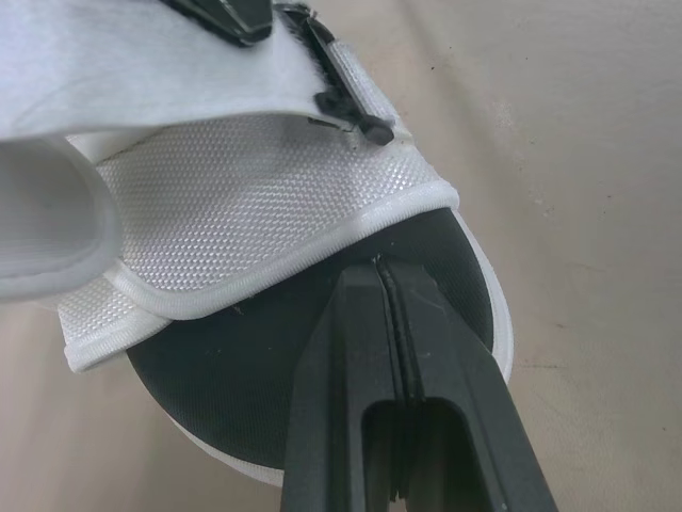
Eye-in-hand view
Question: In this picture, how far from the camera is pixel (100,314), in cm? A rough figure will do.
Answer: About 11 centimetres.

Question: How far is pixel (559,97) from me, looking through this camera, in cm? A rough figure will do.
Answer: About 14 centimetres.

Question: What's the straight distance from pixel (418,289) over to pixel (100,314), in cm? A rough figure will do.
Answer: About 8 centimetres.

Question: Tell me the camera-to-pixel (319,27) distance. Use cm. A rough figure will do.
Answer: About 9 centimetres.

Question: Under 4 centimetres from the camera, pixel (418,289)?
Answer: No.

